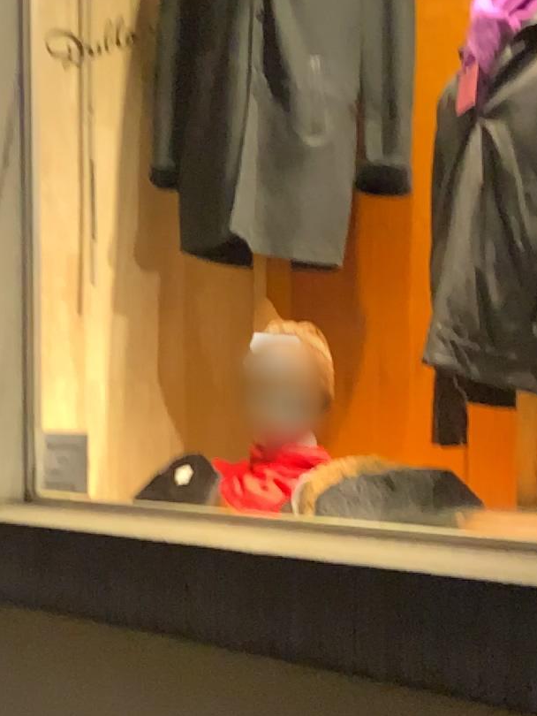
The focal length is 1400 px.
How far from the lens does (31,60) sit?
3164mm

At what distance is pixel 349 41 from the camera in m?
3.19

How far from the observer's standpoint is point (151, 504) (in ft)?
9.27

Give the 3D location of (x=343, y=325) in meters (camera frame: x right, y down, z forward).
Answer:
(0.18, -0.08, 3.44)

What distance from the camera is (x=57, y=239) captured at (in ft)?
10.6

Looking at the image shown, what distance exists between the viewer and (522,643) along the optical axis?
191 centimetres

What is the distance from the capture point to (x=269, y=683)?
2295 mm

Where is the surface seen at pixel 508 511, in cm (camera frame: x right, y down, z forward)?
(48, 31, 284)

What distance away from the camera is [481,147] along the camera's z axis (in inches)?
97.6

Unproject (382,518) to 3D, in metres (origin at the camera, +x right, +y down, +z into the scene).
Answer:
(0.19, 0.27, 2.38)

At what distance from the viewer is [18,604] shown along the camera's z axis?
111 inches

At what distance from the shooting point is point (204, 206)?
3130mm
